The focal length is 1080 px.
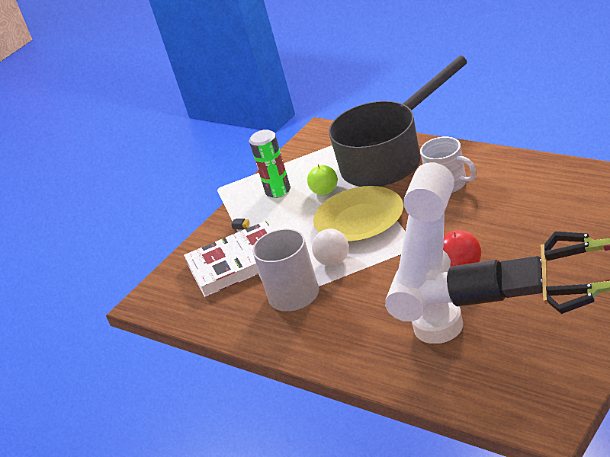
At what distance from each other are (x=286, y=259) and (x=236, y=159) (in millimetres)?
1829

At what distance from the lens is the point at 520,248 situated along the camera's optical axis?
6.129ft

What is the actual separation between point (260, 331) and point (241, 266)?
165 mm

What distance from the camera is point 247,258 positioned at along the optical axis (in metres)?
1.99

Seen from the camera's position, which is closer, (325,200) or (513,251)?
(513,251)

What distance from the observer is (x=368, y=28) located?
4.17 m

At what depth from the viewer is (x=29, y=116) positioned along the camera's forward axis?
13.935 feet

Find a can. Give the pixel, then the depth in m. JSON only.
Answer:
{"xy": [270, 164], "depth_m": 2.122}

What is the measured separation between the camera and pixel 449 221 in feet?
6.49

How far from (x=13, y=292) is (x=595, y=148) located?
1.79 meters

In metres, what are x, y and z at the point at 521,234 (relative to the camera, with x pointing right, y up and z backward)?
(0.379, -0.011, -1.898)

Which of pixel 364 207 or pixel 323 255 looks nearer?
pixel 323 255

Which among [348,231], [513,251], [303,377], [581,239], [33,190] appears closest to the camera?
[581,239]

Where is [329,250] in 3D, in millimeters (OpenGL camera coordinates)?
(44, -40, -1908)

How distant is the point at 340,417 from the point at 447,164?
79.6 cm

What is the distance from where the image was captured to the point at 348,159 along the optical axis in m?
2.10

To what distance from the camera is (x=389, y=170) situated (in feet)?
6.89

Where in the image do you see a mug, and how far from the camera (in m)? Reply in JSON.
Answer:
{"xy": [287, 274], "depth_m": 1.830}

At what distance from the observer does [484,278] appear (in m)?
1.60
